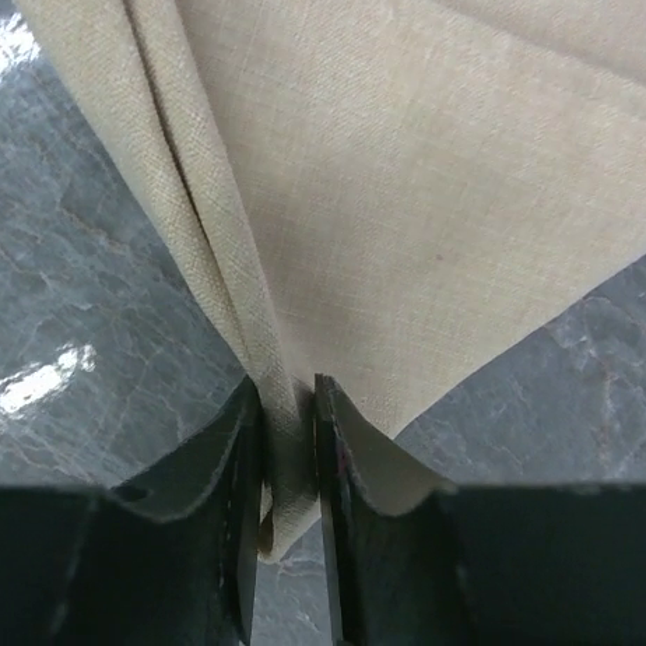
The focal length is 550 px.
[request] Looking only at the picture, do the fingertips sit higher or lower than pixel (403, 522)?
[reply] Higher.
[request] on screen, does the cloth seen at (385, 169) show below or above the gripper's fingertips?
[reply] Above.
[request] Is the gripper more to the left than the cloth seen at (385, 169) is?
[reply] Yes.
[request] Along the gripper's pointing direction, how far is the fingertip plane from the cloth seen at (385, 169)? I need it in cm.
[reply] 5.2
